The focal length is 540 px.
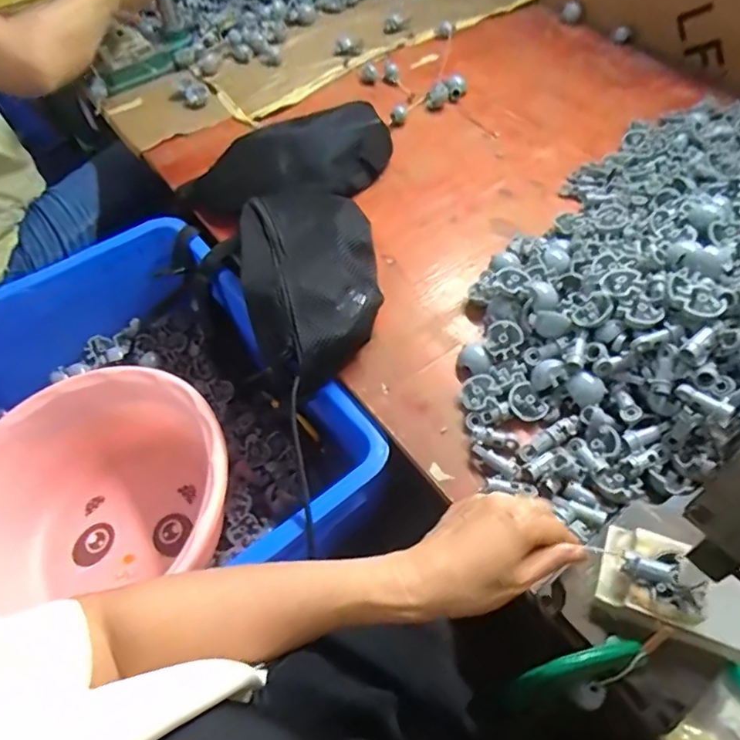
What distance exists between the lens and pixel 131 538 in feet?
2.407

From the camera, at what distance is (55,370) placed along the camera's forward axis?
2.652ft

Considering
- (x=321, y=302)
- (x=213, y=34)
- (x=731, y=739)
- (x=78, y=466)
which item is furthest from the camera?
(x=213, y=34)

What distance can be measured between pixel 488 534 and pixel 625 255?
358mm

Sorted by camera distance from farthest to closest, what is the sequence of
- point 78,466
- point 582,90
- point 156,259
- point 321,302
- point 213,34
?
point 213,34, point 582,90, point 156,259, point 78,466, point 321,302

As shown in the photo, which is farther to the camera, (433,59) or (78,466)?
(433,59)

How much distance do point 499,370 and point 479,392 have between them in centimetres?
3.5

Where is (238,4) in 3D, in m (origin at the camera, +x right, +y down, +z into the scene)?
(-0.290, -0.812, 1.233)

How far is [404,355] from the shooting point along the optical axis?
58.3 centimetres

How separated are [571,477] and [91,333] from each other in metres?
0.703

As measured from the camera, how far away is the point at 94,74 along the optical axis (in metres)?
1.053

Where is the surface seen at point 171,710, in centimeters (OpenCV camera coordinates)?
(-8.5, 14.6, 23.2)

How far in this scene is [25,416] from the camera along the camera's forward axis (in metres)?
0.679

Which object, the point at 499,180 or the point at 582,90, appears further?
the point at 582,90

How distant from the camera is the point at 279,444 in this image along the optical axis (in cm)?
71.3

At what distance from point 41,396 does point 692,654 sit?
28.52 inches

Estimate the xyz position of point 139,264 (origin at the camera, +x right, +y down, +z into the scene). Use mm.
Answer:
(-329, -151, 790)

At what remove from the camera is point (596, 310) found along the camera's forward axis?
20.43 inches

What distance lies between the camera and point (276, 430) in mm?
722

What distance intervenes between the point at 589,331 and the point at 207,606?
1.329ft

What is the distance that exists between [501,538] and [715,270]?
352 millimetres

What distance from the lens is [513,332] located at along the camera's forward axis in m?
0.545
